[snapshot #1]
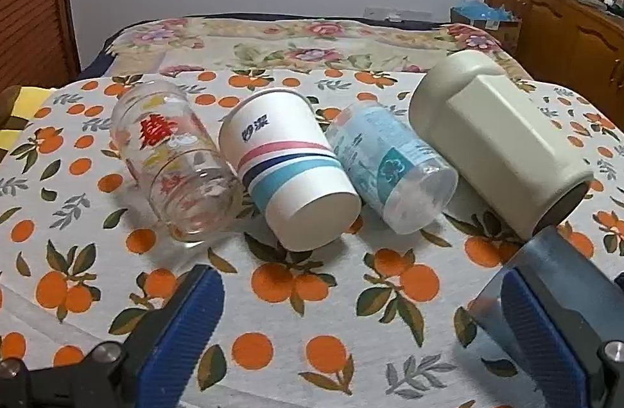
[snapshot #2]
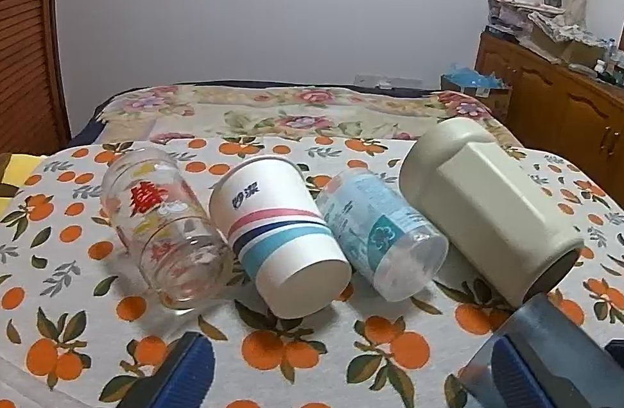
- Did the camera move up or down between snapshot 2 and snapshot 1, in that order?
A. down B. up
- A
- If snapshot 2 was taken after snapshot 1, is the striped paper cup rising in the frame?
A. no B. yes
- A
